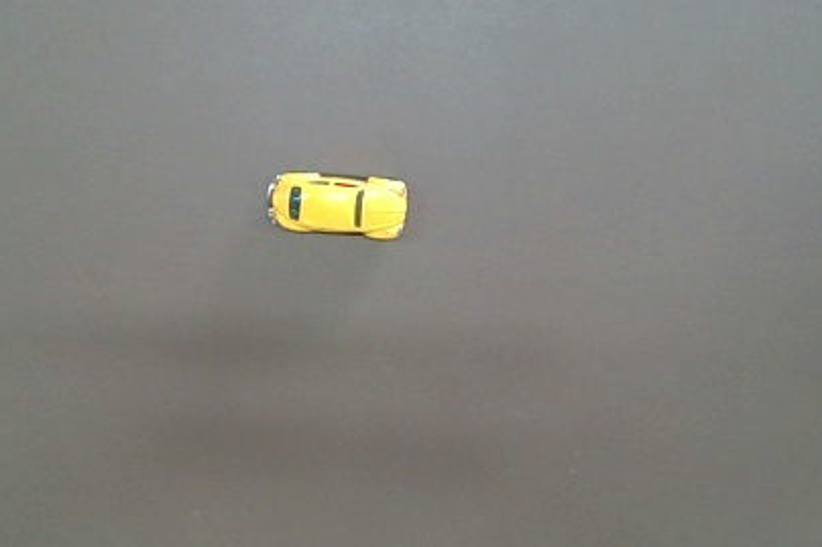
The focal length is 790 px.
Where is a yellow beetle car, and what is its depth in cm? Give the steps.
Pixel: (306, 202)
Edge pixels: (266, 199), (406, 210)
Apparent size = √((406 − 266)² + (210 − 199)²) = 140 px
True size ≈ 11.0 cm
Depth = focal length × true size / apparent size = 790 × 11.0 / 140 = 62.1 cm
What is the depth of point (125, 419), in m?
0.688
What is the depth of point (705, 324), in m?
0.649
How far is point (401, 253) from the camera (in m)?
0.647
